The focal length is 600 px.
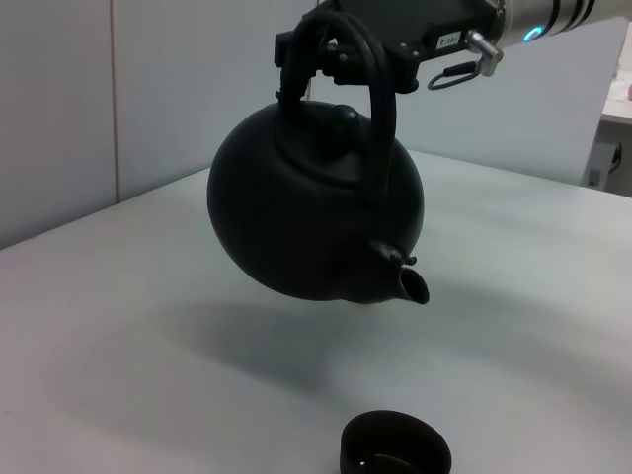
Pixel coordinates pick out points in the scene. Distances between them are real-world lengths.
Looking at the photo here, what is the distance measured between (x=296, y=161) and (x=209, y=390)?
147mm

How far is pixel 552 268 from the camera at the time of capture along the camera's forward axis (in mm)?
544

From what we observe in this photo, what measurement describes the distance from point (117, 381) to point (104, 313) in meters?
0.076

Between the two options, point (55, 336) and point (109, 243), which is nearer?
point (55, 336)

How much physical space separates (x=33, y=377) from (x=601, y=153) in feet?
5.642

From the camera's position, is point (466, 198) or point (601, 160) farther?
point (601, 160)

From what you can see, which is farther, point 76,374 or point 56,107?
point 56,107

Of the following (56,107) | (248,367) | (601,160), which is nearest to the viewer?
(248,367)

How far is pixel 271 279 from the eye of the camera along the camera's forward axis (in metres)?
0.310

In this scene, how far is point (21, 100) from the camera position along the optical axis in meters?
0.462

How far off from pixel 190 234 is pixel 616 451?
36.4 centimetres

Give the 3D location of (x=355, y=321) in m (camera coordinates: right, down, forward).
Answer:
(0.034, 0.059, 0.431)

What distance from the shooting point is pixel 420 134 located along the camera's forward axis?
2.810 feet

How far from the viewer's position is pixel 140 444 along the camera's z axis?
30.6 centimetres

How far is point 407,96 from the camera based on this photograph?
0.843 metres

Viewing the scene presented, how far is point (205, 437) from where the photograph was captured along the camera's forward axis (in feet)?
1.032

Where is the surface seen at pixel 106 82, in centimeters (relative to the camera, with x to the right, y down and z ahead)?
(-17.8, -13.8, 53.3)

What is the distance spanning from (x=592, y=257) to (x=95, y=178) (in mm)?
471

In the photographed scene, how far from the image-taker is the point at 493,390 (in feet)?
1.225

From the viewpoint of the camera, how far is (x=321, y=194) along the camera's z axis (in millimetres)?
287

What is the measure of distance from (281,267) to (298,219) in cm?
2.7

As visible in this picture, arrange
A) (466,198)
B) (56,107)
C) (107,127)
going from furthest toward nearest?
(466,198) > (107,127) > (56,107)

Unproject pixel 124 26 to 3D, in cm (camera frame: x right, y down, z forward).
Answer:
(-16.2, -18.8, 53.3)
